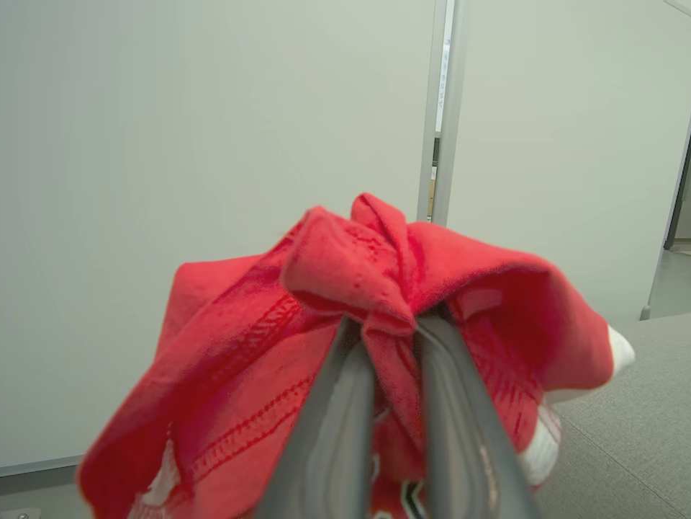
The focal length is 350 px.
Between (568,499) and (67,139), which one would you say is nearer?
(568,499)

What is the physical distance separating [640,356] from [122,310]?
3.078 feet

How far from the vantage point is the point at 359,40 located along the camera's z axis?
2.256ft

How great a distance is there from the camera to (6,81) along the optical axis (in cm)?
55.4

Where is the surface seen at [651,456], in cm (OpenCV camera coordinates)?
(37.1, 24.2, 38.7)

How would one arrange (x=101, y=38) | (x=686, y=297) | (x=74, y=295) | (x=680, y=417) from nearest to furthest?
(x=680, y=417)
(x=101, y=38)
(x=74, y=295)
(x=686, y=297)

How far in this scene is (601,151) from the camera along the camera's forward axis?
3.171 feet

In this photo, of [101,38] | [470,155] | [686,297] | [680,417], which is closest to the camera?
[680,417]

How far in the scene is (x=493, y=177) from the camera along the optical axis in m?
0.868

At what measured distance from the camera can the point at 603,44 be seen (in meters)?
0.866

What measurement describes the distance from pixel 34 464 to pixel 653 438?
3.417ft

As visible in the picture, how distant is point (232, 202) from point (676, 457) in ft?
2.535

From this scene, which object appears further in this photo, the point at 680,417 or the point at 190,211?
the point at 190,211

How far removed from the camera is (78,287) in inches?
26.02

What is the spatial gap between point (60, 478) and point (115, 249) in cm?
51.5

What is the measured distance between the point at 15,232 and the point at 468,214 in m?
0.889

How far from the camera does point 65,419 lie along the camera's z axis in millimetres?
709

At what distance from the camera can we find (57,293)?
65.3 centimetres

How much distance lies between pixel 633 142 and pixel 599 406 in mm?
957

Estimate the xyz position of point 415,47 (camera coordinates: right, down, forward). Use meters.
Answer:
(0.149, -0.451, 0.725)

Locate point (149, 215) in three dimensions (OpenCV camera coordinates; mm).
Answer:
(-346, -78, 664)

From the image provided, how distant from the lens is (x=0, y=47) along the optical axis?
21.29 inches

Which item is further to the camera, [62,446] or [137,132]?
[62,446]
